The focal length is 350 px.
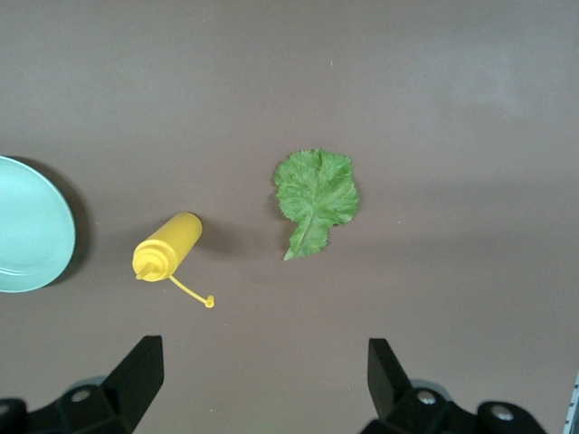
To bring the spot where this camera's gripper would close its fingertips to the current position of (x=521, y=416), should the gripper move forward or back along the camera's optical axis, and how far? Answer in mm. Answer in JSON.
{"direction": "back", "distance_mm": 70}

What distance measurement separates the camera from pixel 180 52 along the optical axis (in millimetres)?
451

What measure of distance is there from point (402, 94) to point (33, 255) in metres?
0.575

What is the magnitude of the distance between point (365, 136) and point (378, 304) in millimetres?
263

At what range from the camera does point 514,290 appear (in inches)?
22.13

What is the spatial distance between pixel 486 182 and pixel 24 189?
2.162 ft

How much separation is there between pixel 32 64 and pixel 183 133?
207 mm

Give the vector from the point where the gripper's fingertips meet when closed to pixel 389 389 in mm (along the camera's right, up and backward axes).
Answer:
(43, 3, 48)

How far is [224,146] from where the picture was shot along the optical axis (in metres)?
0.485

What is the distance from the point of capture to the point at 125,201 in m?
0.500

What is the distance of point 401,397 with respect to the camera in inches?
4.35

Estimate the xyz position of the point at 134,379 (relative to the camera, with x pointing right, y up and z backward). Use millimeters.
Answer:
(-55, -57, -122)

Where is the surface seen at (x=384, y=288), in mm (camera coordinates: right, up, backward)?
(147, -111, -552)

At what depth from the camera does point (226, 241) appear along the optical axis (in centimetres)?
52.2

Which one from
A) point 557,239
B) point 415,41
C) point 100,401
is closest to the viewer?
point 100,401

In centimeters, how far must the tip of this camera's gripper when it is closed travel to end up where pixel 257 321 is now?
41.2

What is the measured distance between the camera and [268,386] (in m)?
0.594

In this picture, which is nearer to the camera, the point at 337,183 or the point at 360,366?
the point at 337,183

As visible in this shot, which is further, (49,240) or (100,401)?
(49,240)

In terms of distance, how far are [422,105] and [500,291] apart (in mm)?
327

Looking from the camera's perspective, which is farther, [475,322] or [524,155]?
[475,322]

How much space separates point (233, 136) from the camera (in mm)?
481

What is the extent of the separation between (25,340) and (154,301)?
0.725 feet

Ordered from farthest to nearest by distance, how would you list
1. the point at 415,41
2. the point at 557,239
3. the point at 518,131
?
the point at 557,239
the point at 518,131
the point at 415,41

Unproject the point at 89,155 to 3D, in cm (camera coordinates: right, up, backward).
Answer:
(-28.0, 8.8, -48.1)

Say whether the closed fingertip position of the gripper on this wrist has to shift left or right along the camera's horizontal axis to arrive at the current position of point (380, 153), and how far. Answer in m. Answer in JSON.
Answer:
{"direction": "right", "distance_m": 0.136}

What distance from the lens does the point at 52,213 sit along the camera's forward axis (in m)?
0.493
